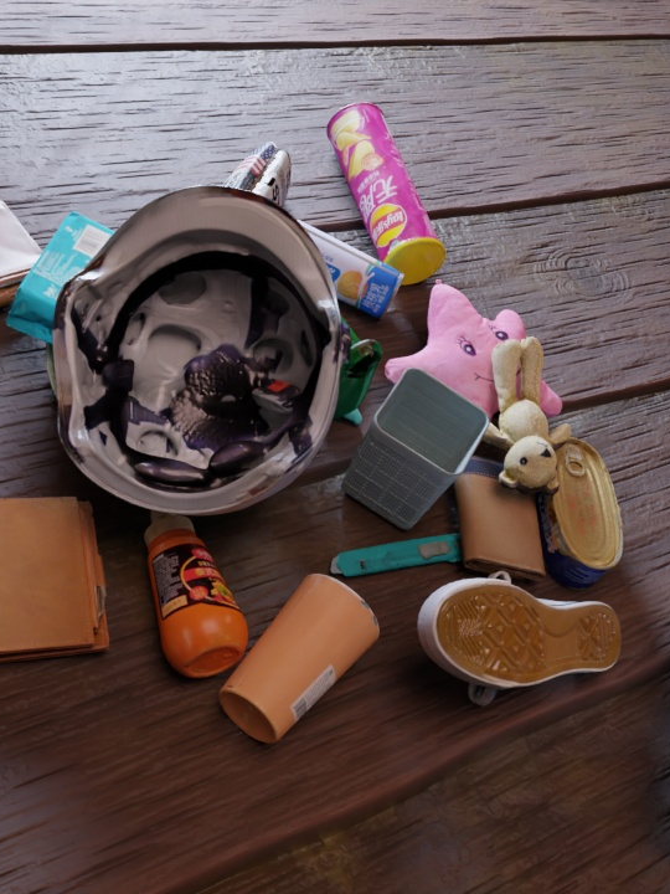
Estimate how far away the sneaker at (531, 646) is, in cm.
97.9
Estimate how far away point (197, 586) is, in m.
0.873
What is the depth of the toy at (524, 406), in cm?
108.7
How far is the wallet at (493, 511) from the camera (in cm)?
107.5
